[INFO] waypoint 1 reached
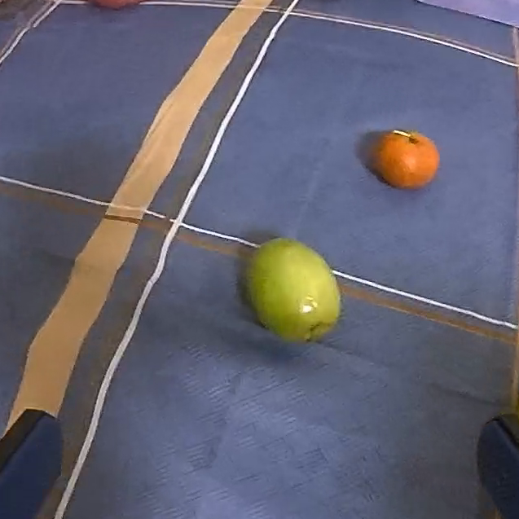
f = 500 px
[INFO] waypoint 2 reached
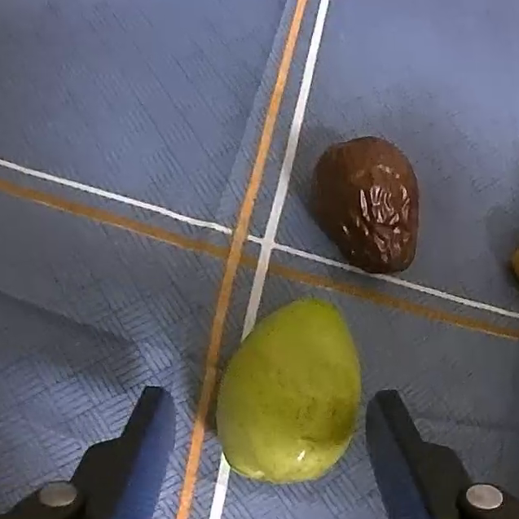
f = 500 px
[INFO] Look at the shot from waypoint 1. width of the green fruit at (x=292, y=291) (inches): 1.5
